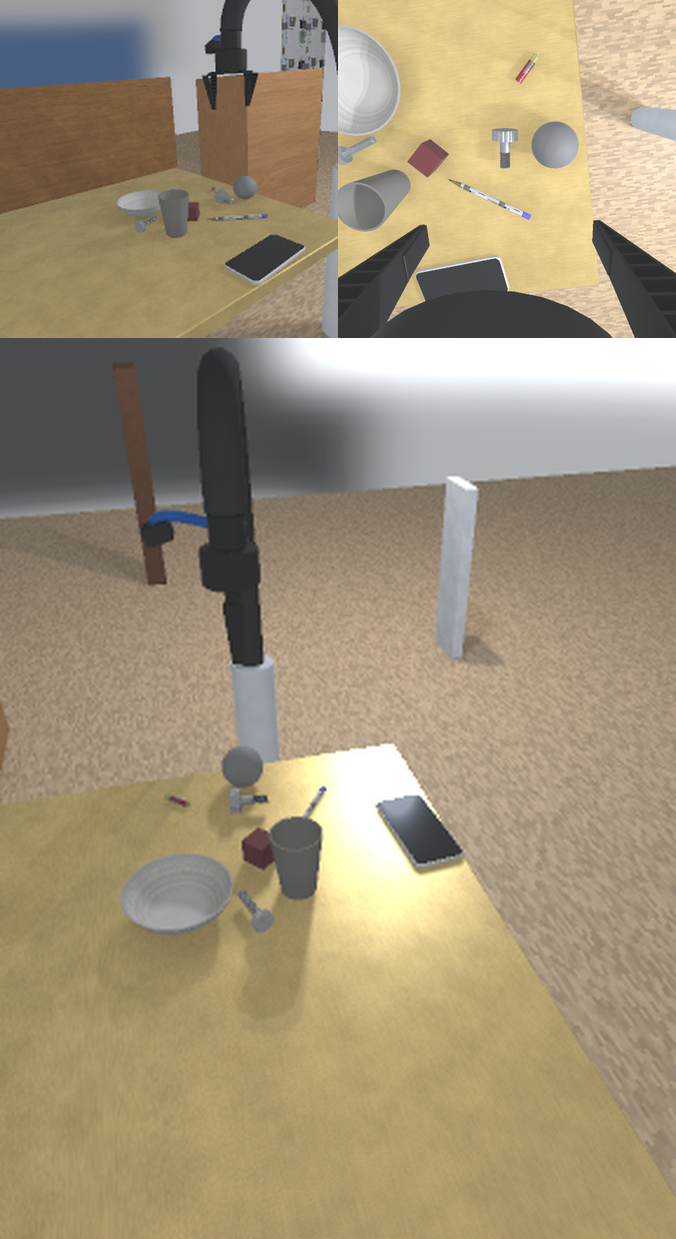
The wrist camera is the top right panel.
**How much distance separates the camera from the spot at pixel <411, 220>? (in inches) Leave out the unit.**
18.1

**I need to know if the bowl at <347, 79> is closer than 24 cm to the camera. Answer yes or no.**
no

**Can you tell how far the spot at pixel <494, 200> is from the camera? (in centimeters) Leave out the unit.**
43.0

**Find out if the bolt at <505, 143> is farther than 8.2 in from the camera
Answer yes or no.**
yes

